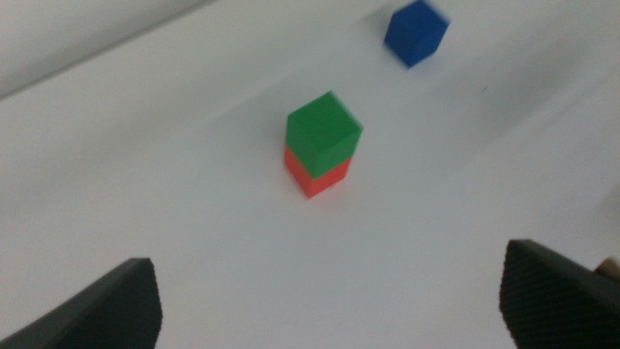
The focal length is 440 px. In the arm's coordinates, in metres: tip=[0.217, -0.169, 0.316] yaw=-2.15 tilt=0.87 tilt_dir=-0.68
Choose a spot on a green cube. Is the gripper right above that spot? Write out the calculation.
Green cube: pixel (324, 134)
Where the gripper would land: below the picture
Gap right in the picture: about 0.033 m
Gap up in the picture: about 0.184 m
Picture right, in the arm's axes = (cos(yaw), sin(yaw)) = (cos(-2.15), sin(-2.15)) = (-0.547, -0.837)
Picture up, in the arm's axes = (-sin(yaw), cos(yaw)) = (0.837, -0.547)
Move = gap right * picture right + gap up * picture up = 0.033 * (-0.547, -0.837) + 0.184 * (0.837, -0.547) = (0.136, -0.128) m
Target = tip + move = (0.217, -0.169) + (0.136, -0.128) = (0.353, -0.297) m
Length of the move = sqrt(0.136^2 + (-0.128)^2) = 0.187 m
Lined up (within 0.02 m)? 0.187 >= 0.02, so no
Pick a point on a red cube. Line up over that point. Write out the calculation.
Red cube: pixel (315, 176)
Where the gripper would land: below the picture
Gap right in the picture: about 0.029 m
Gap up in the picture: about 0.165 m
Picture right, in the arm's axes = (cos(yaw), sin(yaw)) = (cos(-2.15), sin(-2.15)) = (-0.547, -0.837)
Picture up, in the arm's axes = (-sin(yaw), cos(yaw)) = (0.837, -0.547)
Move = gap right * picture right + gap up * picture up = 0.029 * (-0.547, -0.837) + 0.165 * (0.837, -0.547) = (0.122, -0.115) m
Target = tip + move = (0.217, -0.169) + (0.122, -0.115) = (0.339, -0.284) m
Length of the move = sqrt(0.122^2 + (-0.115)^2) = 0.168 m
Lined up already (within 0.02 m)? 0.168 >= 0.02, so no
